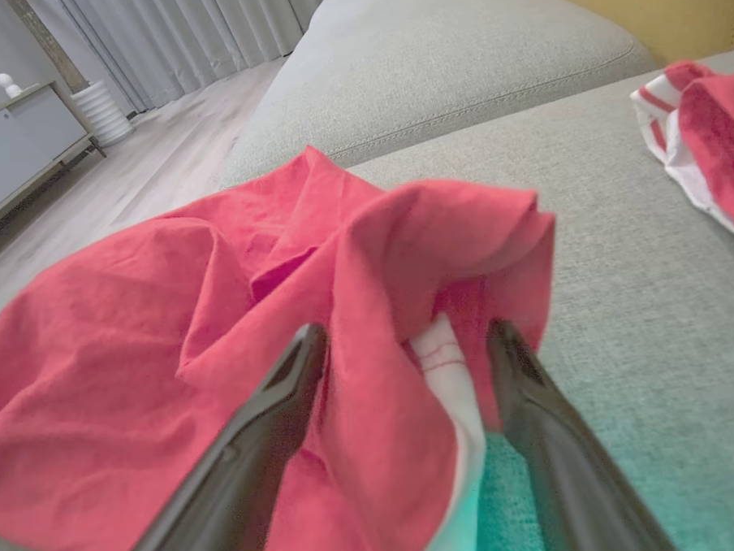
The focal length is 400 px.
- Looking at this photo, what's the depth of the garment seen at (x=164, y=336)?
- 13.7 cm
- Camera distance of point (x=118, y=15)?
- 310.9 cm
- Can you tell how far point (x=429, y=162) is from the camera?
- 26.8 cm
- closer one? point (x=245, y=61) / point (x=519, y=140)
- point (x=519, y=140)
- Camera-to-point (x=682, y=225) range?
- 14.5 cm
